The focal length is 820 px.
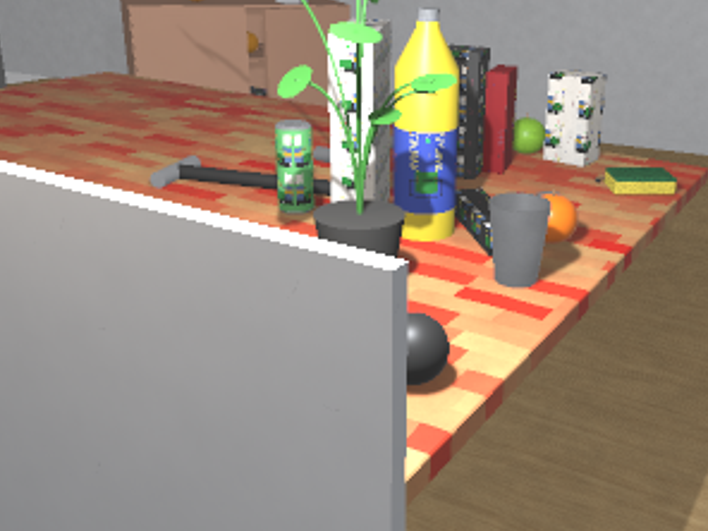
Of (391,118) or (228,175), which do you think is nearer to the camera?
(391,118)

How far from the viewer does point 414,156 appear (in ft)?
3.604

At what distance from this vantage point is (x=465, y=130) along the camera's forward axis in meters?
1.382

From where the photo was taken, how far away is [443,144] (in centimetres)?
109.3

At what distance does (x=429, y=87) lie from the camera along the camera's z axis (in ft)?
2.748

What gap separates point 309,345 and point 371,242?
0.322 meters

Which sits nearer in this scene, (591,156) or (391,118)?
(391,118)

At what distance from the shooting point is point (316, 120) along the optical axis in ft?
5.974

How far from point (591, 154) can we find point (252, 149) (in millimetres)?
646

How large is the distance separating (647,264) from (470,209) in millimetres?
1721

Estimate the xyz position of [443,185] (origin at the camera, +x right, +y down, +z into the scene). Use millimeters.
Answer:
(125, -111, 1117)

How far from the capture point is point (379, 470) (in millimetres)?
621

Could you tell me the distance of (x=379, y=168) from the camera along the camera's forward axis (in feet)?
3.868

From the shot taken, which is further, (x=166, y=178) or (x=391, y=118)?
(x=166, y=178)

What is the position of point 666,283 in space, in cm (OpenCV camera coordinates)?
(100.1, 5.7, 251.8)

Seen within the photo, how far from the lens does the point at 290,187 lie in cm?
123.1

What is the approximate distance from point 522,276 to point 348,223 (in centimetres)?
22.6
